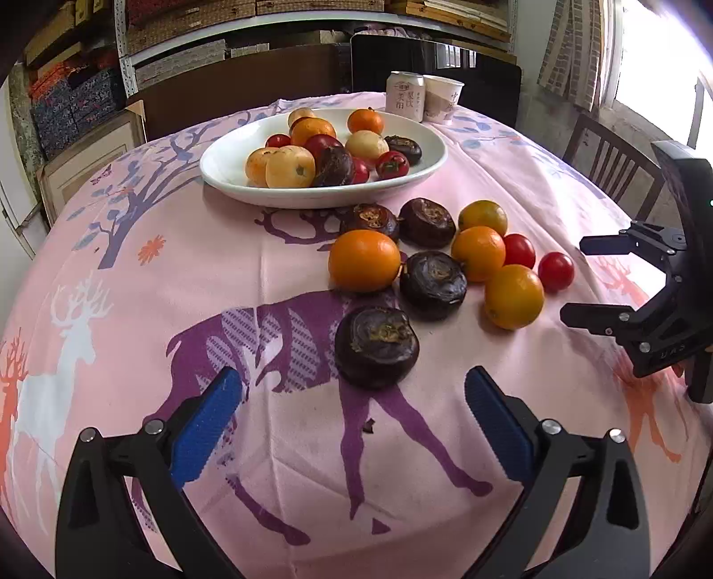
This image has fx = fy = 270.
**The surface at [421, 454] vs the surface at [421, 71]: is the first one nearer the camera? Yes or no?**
yes

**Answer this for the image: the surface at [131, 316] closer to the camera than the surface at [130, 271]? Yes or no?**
yes

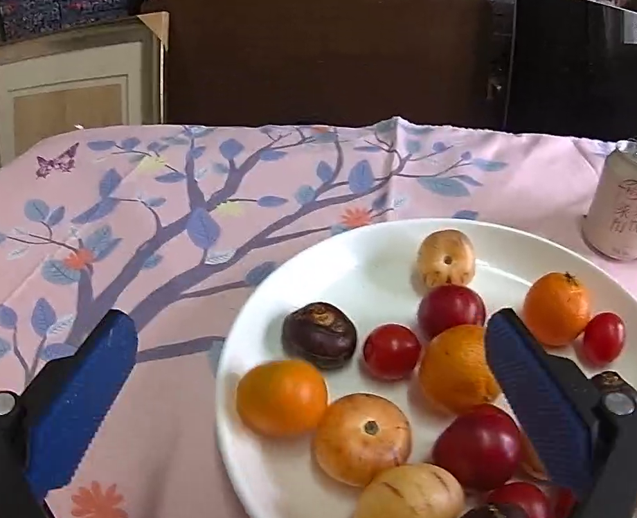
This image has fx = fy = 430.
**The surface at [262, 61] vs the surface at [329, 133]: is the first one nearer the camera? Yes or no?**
no

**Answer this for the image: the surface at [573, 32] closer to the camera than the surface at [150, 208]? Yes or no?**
no

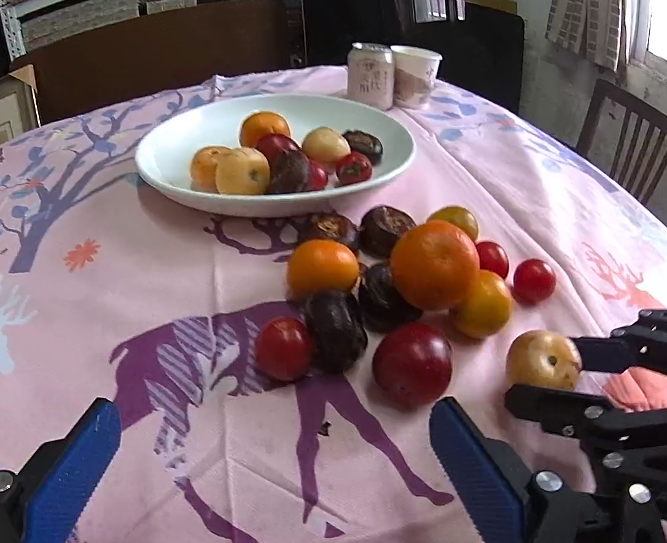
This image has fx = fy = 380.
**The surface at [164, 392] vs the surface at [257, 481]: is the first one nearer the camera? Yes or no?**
no

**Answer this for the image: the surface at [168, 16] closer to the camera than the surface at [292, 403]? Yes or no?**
no

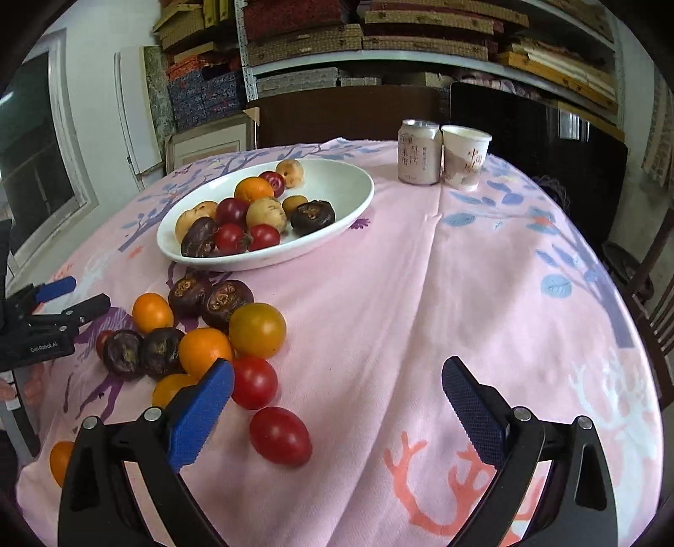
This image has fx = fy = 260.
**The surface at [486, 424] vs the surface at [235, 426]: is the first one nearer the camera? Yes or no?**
yes

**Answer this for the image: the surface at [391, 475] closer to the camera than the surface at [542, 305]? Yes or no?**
yes

